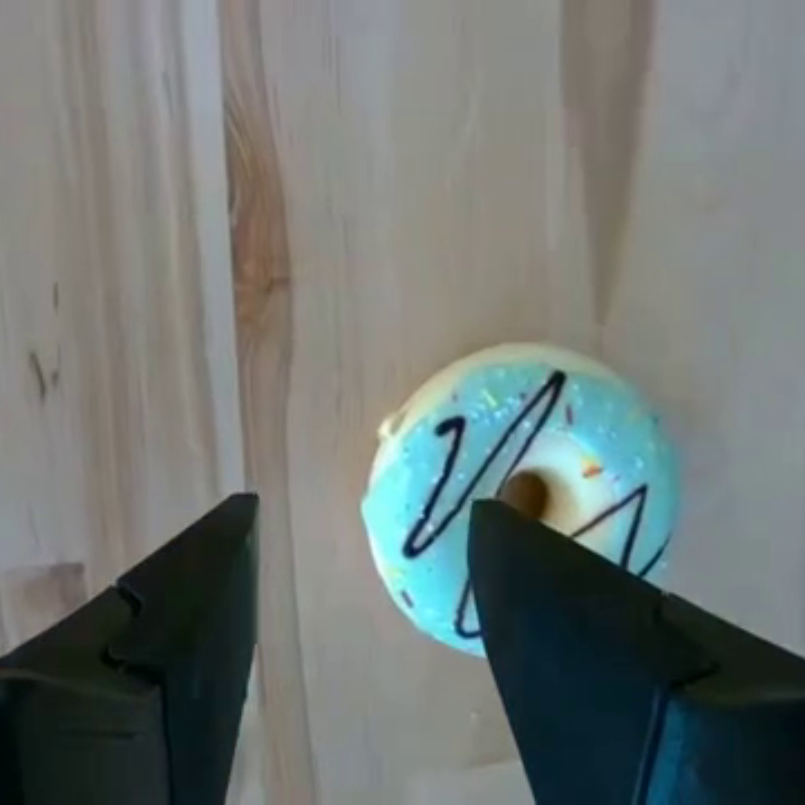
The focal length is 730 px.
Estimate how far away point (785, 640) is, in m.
0.235
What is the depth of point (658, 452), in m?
0.189
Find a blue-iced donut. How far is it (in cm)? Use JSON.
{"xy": [524, 414], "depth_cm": 18.1}
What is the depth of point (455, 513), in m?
0.181
